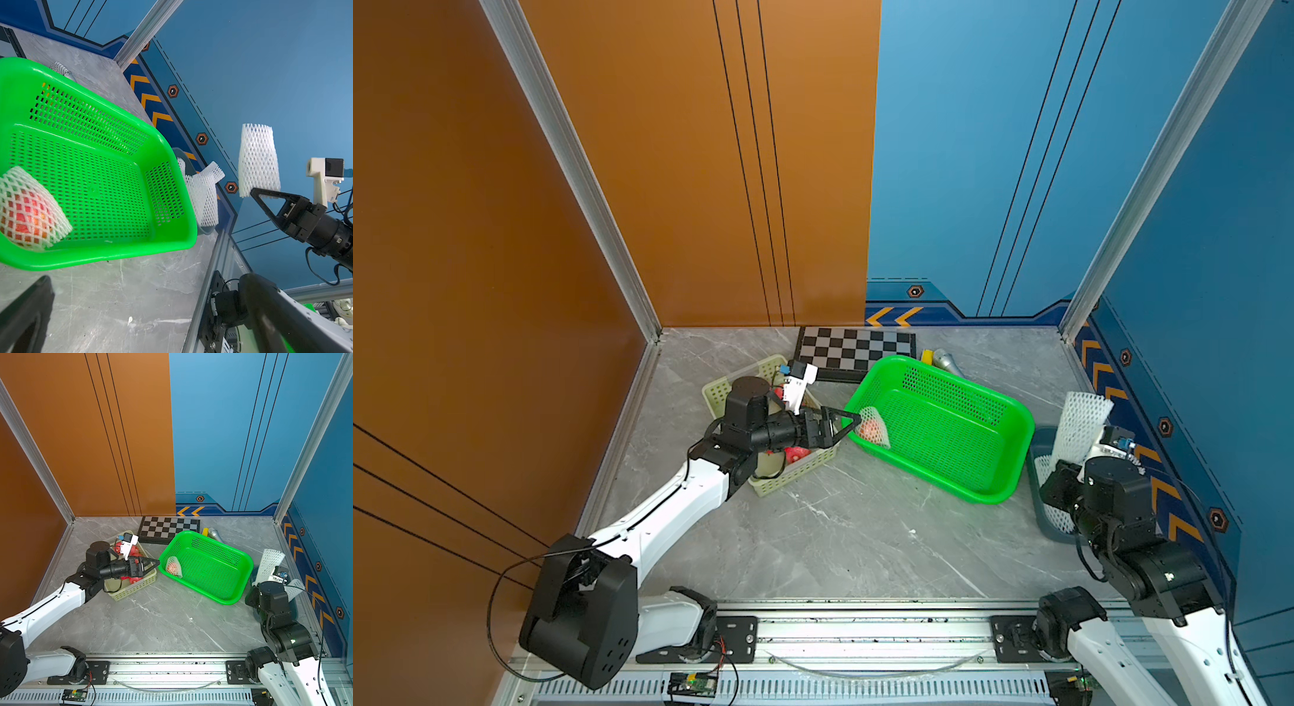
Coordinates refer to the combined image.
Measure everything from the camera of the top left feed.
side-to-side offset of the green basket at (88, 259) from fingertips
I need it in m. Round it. It comes to 0.07 m to the left.
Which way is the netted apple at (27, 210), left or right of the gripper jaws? left
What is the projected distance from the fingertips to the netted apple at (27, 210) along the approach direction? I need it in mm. 113 mm or so.
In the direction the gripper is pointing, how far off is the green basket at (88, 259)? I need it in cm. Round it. It's 9 cm.
